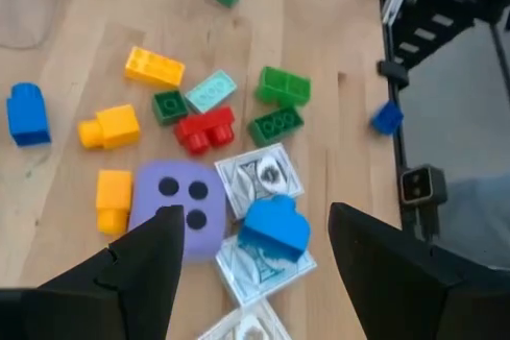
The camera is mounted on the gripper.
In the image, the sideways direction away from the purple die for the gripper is right.
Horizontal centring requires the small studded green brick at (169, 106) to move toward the right.
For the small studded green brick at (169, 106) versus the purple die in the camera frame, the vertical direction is up.
